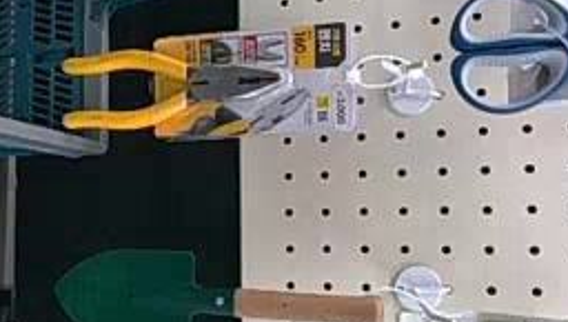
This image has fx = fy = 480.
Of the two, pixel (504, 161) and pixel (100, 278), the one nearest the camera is pixel (100, 278).
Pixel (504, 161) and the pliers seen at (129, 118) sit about 27 centimetres from each other.
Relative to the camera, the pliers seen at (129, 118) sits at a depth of 31 centimetres.
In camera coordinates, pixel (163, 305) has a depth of 31 centimetres.
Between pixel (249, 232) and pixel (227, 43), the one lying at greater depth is pixel (249, 232).
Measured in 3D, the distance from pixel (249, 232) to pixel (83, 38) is 24 centimetres.
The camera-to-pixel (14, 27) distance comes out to 43 centimetres.
